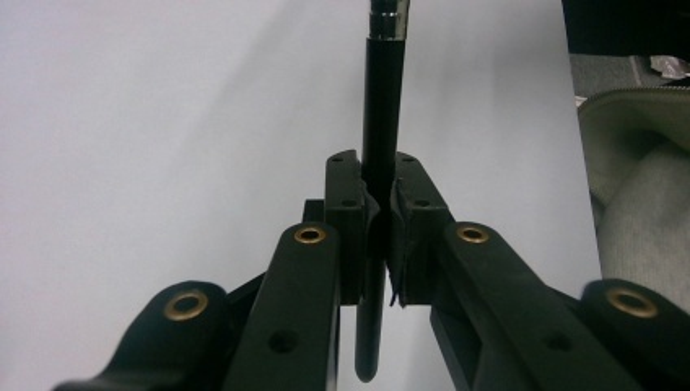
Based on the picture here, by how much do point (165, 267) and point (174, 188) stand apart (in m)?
0.050

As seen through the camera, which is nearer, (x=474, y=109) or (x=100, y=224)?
(x=100, y=224)

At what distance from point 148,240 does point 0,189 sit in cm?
9.8

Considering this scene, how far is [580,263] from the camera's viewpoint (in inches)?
7.40

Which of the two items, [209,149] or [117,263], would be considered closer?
[117,263]

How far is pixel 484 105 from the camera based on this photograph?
256 mm

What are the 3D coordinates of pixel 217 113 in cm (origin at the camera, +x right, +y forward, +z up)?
(-8.8, 24.3, 5.7)

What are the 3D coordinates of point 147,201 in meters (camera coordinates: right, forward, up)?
(-0.113, 0.202, -0.003)

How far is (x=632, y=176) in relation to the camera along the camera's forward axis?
0.875 feet

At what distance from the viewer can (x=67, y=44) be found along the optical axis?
0.919ft

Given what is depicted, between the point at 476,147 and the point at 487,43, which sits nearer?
the point at 476,147

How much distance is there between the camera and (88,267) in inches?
7.03

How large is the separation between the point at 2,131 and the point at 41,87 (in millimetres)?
44

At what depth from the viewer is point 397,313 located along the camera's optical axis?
0.171 metres

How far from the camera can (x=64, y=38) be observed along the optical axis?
0.286 m

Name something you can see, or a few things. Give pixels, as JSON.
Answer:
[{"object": "silver metal band", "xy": [388, 23]}]

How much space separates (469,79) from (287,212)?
7.00 inches

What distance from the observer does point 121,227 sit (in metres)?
0.192
